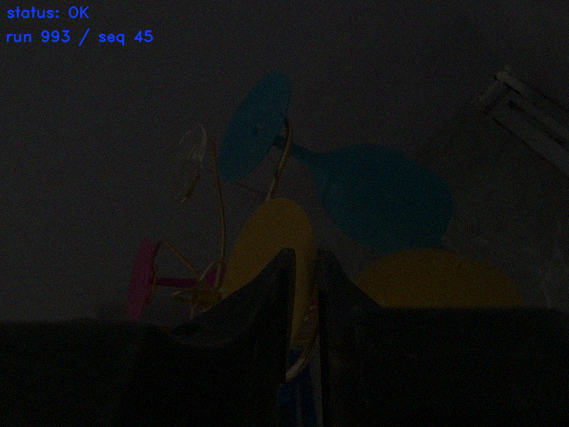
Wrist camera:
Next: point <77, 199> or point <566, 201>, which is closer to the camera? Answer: point <566, 201>
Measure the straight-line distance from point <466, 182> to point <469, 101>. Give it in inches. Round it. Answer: 5
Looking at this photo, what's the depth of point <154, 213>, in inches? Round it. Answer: 21
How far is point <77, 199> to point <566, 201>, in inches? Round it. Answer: 22
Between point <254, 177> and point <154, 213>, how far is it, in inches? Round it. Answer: 5
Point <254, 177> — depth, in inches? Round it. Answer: 21
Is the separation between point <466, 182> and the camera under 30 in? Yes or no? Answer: yes
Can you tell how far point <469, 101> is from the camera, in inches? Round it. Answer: 20
